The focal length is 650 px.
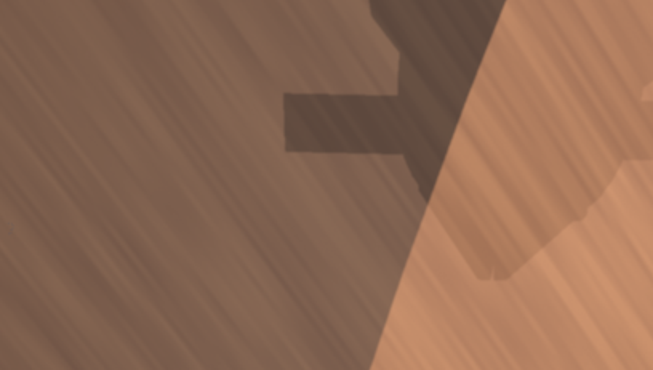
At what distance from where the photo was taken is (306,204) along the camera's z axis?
209 mm

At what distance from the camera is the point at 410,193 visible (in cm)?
20.2

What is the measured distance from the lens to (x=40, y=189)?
0.735 ft

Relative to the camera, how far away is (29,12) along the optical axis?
21.3 cm

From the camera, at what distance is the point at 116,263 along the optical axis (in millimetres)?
225

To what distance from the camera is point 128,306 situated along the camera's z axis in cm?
22.7

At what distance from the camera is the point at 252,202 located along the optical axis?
8.35 inches

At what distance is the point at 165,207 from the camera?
8.57 inches

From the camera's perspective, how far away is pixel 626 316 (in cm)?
19.7
